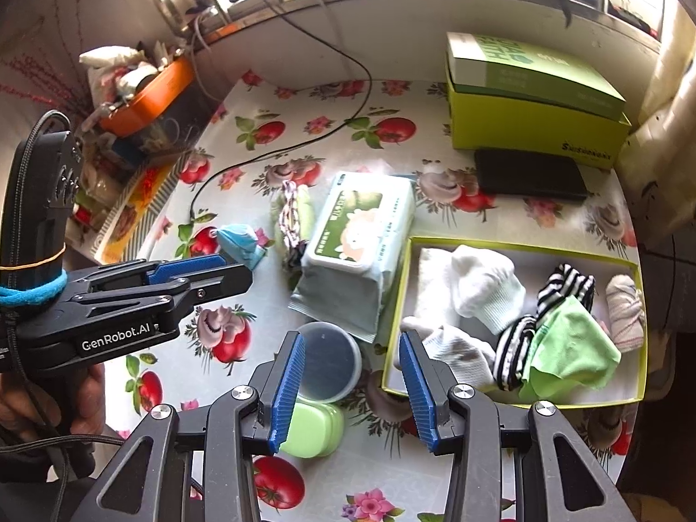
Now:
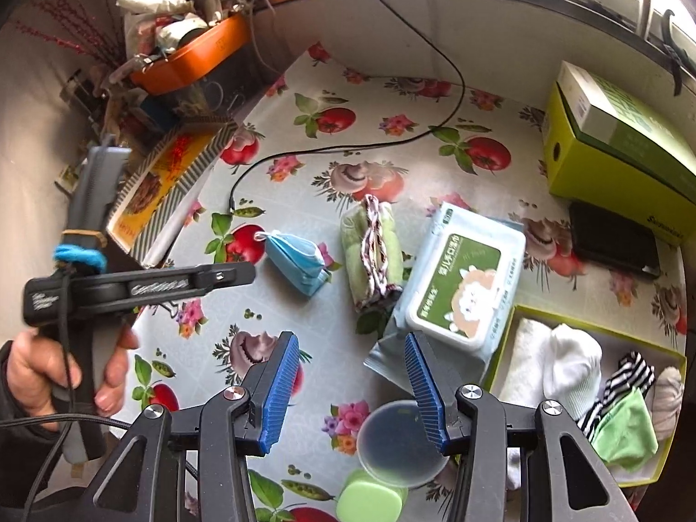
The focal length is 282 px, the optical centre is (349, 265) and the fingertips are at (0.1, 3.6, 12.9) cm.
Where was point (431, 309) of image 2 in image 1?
[325, 246]
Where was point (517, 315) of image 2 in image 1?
[416, 246]
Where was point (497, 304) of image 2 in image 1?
[381, 233]
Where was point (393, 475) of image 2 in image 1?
[315, 392]
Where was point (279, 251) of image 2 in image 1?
[225, 238]
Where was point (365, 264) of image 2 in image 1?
[282, 230]
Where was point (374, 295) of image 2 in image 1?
[291, 252]
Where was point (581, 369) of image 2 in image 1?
[485, 279]
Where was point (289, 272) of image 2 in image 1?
[233, 252]
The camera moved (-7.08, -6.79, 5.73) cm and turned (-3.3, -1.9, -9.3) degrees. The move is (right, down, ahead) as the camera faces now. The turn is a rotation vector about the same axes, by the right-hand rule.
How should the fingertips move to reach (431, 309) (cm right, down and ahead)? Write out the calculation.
In image 1: (325, 246)
Lens distortion: small
Without the rotation = (325, 246) rotated by (3.3, 1.9, 9.3) degrees = (339, 227)
Parallax in x = 339 - 431 = -92 px
Pixels from centre = 339 - 349 = -10 px
Depth = (focal length * move right - pixels from centre * move ahead) / parallax = (282 * (-7.08) - (-10) * 5.73) / (-92) = (-1996.56 - (-57.3)) / (-92) = -1939.26 / (-92) = 21.1 cm
Right of the camera: about 6.4 cm
Down from the camera: about 3.4 cm
Offset = (right, down, depth) - fingertips = (6.4, 3.4, 21.1) - (0.1, 3.6, 12.9) = (6.3, -0.2, 8.2) cm
Between the fingers? no
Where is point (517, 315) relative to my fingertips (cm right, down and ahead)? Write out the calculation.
In image 1: (416, 246)
Lens distortion: too large to triangulate
Depth: about 21.8 cm
Right of the camera: about 15.1 cm
Down from the camera: about 4.5 cm
Offset = (right, down, depth) - fingertips = (15.1, 4.5, 21.8) - (0.1, 3.6, 12.9) = (15.0, 0.9, 8.9) cm
Between the fingers? no
